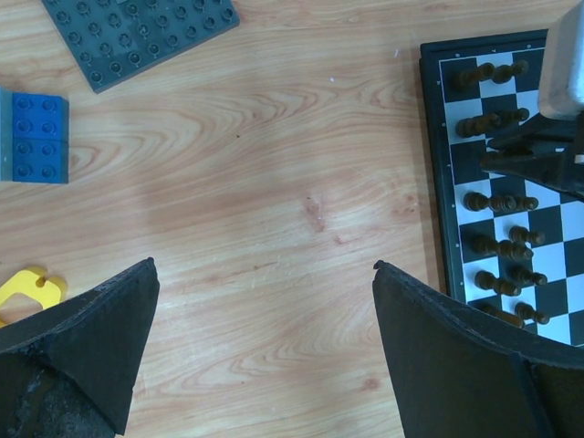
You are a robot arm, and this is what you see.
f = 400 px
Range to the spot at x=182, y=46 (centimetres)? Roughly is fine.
30 cm or so.
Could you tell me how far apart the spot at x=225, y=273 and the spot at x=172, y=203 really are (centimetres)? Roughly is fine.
Just about 7 cm.
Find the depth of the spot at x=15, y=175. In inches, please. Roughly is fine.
I'd say 11 in.
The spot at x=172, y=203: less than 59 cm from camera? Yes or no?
yes
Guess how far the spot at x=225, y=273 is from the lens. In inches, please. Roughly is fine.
Looks like 13 in.
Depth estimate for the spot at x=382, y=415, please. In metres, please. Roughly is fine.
0.38 m or so.
